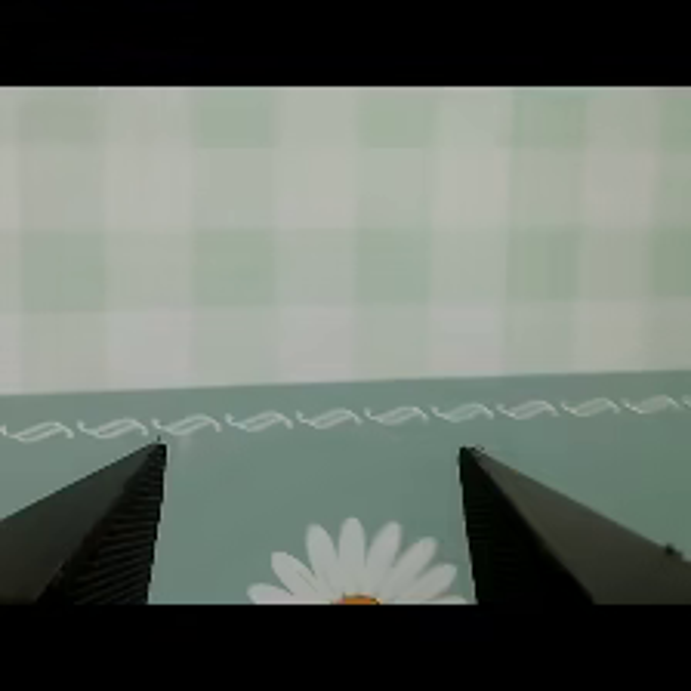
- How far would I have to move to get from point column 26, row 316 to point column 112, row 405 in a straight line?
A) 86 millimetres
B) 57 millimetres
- B
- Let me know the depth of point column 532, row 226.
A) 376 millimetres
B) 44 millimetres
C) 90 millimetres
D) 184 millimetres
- A
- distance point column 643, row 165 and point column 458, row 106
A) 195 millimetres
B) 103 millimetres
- B
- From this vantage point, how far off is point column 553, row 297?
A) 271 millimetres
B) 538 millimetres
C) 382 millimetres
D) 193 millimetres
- C
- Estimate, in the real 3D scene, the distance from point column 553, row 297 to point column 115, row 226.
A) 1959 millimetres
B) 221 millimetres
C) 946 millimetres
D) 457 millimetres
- B
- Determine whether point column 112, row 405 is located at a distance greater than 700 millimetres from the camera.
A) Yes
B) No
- B
